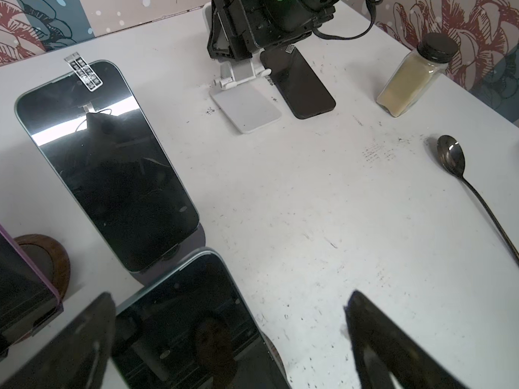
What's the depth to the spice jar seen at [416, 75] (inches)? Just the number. 13.3
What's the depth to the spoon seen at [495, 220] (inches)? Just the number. 12.2
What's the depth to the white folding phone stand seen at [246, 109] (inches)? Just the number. 15.2
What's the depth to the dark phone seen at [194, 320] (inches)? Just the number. 5.5
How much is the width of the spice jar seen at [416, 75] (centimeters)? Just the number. 4.9
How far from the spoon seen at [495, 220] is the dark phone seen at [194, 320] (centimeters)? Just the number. 38.4
